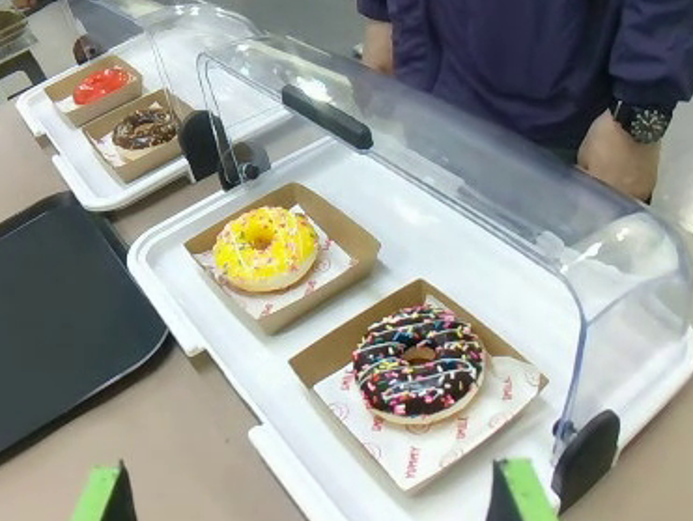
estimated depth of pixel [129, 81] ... 0.921 m
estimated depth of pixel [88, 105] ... 0.893 m
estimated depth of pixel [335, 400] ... 0.477 m
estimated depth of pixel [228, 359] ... 0.527 m
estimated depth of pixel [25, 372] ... 0.570 m
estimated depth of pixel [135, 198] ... 0.716 m
